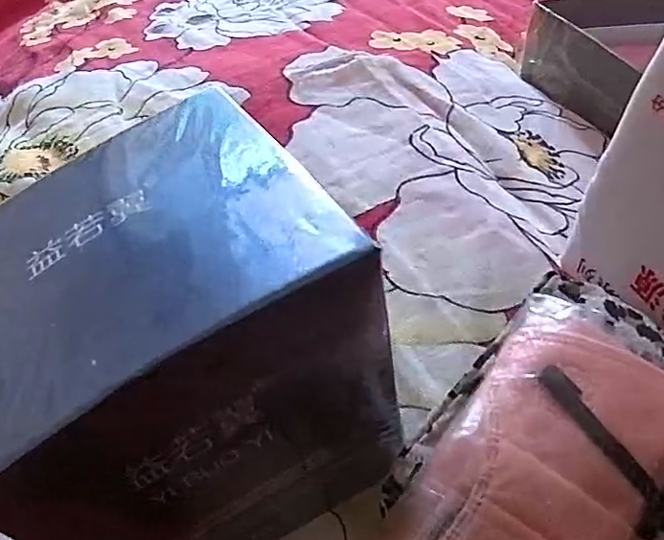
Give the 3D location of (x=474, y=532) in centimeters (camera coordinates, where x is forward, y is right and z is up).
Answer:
(9.4, 2.5, -4.6)

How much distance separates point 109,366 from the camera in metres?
0.081

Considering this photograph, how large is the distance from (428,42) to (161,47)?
0.133 meters

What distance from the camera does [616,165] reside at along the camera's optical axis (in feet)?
0.435

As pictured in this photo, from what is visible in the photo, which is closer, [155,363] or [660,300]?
[155,363]

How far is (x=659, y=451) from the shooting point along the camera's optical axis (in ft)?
0.309

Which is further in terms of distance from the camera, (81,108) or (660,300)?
(81,108)

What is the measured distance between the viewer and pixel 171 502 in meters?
0.096

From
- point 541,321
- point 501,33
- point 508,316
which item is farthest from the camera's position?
point 501,33

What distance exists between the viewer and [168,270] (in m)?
0.092

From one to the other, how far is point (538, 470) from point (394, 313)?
0.068 m

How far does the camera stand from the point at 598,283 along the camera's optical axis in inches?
5.86

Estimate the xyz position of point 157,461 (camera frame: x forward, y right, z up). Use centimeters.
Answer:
(8.9, -2.9, -2.9)

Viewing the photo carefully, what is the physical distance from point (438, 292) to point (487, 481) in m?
0.069

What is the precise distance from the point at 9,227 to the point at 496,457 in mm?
109

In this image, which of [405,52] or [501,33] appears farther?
[501,33]

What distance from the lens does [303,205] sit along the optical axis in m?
0.096

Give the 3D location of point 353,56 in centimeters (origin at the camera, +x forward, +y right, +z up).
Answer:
(24.5, 0.6, 9.4)

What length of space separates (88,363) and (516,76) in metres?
0.235

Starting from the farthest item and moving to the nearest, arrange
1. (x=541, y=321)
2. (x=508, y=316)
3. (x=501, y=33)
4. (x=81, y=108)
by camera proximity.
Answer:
(x=501, y=33), (x=81, y=108), (x=508, y=316), (x=541, y=321)

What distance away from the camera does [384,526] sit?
0.346ft

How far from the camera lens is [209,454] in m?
0.095
